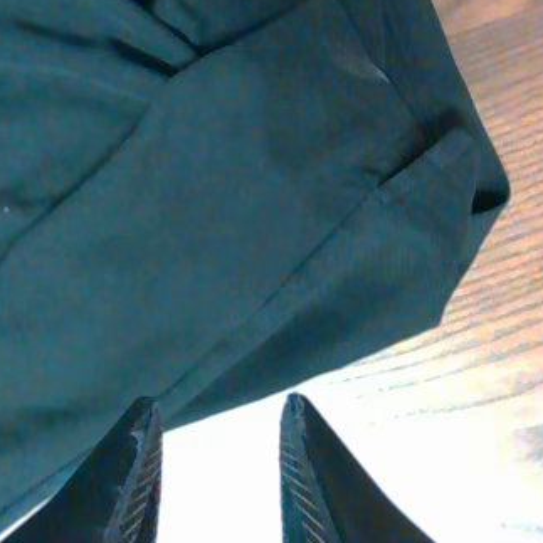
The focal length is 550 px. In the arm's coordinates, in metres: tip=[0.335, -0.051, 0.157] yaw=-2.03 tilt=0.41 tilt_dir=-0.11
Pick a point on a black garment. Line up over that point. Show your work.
Black garment: pixel (96, 175)
Going straight down, the gripper lands at: (274, 297)
Offset right in the picture: about -0.085 m
Offset up in the picture: about 0.057 m
Picture right, in the arm's axes = (cos(yaw), sin(yaw)) = (cos(-2.03), sin(-2.03)) = (-0.443, -0.896)
Picture up, in the arm's axes = (-sin(yaw), cos(yaw)) = (0.896, -0.443)
Move = offset right * picture right + offset up * picture up = -0.085 * (-0.443, -0.896) + 0.057 * (0.896, -0.443) = (0.089, 0.051) m
Target = tip + move = (0.335, -0.051) + (0.089, 0.051) = (0.424, 0.000) m
Distance to move = sqrt(0.089^2 + 0.051^2) = 0.103 m
Lined up before moving (within 0.02 m)? 0.103 >= 0.02, so no
